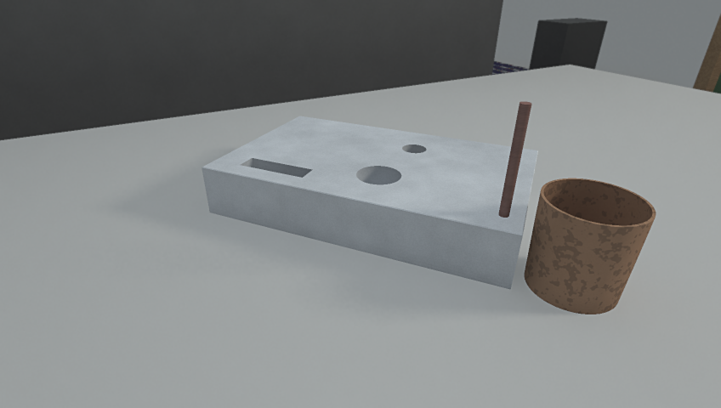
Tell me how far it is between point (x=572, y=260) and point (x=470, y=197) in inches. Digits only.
2.7
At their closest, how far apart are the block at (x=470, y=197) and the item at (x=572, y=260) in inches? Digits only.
0.2
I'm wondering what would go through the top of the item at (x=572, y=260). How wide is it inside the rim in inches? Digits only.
2.0
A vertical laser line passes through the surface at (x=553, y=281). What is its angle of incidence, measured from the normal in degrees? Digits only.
88
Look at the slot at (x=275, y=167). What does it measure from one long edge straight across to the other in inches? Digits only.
0.6
